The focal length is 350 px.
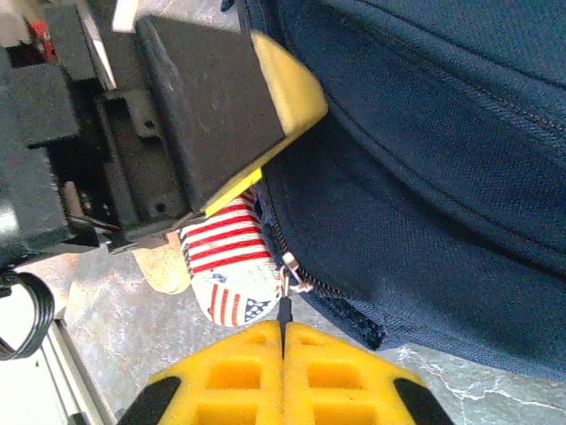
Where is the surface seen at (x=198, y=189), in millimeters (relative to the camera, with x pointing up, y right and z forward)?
(6, -24, 96)

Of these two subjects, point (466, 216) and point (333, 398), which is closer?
point (333, 398)

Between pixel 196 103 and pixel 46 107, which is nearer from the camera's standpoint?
pixel 46 107

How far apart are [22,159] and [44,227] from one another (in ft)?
0.052

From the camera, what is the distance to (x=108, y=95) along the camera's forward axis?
98mm

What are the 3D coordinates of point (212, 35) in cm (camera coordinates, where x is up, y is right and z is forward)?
(5.3, -2.2, 10.4)

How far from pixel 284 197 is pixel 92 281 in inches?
15.47

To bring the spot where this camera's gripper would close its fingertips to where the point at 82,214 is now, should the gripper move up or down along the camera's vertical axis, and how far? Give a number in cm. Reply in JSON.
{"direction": "up", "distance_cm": 3.4}

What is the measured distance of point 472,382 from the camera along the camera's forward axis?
5.28 inches

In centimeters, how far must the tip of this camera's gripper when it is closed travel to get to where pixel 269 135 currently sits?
5.9

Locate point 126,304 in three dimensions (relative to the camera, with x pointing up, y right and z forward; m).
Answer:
(-0.099, -0.168, 0.360)

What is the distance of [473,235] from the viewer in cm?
11.3

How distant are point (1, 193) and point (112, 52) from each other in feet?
0.163

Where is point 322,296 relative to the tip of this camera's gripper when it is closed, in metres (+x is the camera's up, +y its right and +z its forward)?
(-0.002, 0.015, 0.053)

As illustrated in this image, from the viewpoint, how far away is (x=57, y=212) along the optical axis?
2.98 inches

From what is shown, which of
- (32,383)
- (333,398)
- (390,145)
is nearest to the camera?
(333,398)

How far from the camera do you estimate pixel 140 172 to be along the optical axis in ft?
0.335

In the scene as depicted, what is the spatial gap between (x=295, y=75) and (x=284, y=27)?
0.189 ft

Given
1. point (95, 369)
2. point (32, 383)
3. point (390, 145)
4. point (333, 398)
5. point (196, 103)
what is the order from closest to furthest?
point (333, 398), point (196, 103), point (390, 145), point (95, 369), point (32, 383)

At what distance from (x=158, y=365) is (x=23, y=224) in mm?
266

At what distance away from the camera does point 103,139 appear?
0.316 feet

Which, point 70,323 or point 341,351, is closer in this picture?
point 341,351

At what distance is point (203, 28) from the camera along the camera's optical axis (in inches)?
4.09

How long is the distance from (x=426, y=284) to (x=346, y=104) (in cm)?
7.3

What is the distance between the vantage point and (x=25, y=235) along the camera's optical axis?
73mm

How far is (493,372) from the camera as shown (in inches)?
5.10

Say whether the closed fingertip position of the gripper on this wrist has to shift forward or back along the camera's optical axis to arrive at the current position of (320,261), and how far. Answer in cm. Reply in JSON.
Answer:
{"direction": "forward", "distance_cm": 5.2}
